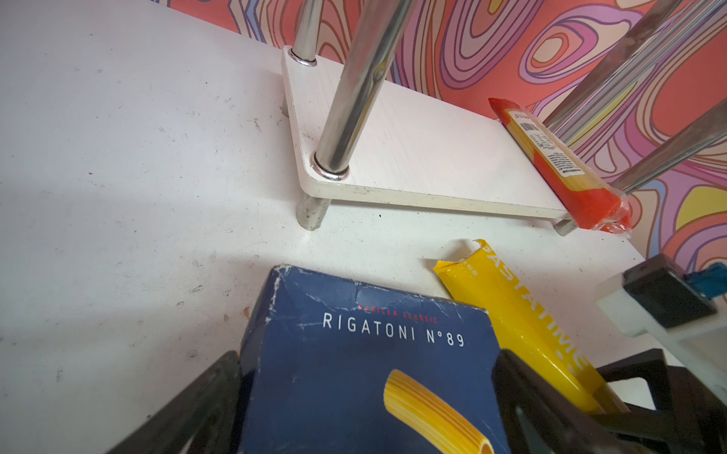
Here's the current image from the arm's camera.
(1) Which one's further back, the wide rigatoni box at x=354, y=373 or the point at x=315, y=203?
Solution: the point at x=315, y=203
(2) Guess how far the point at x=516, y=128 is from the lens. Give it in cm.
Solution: around 43.3 centimeters
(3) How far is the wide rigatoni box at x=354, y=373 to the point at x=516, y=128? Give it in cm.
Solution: around 46.4 centimeters
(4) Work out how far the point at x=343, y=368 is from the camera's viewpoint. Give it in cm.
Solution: around 11.3 centimeters
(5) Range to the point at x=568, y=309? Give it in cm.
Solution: around 33.1 centimeters
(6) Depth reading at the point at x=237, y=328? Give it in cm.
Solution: around 16.4 centimeters
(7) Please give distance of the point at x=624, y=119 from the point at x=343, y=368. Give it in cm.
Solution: around 92.4 centimeters
